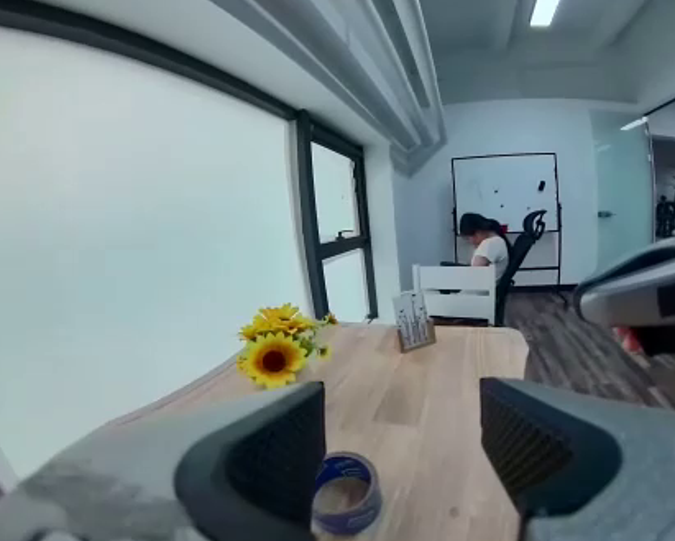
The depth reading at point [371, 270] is 2.3 m.
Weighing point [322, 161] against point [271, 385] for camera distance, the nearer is point [271, 385].
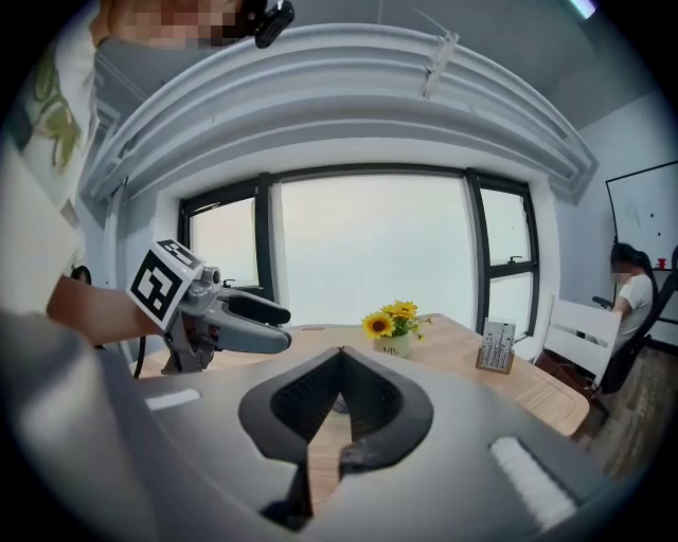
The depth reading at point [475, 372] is 0.3 m.
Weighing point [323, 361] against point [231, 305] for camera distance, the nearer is point [323, 361].
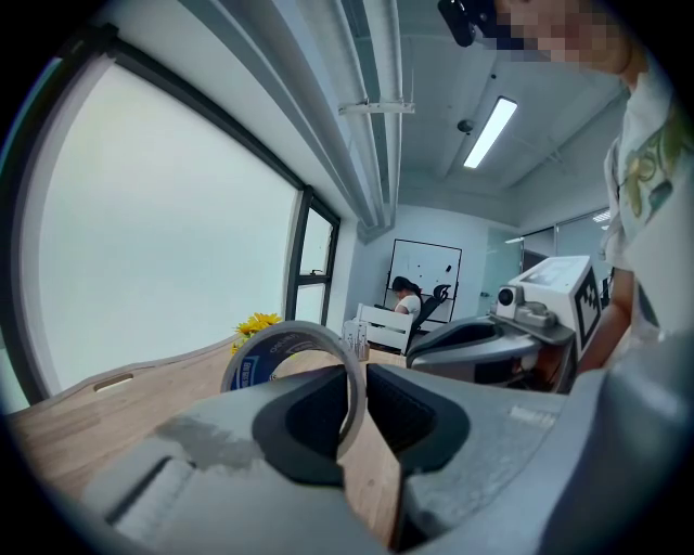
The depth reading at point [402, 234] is 2.7 m.
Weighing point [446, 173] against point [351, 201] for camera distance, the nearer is point [351, 201].
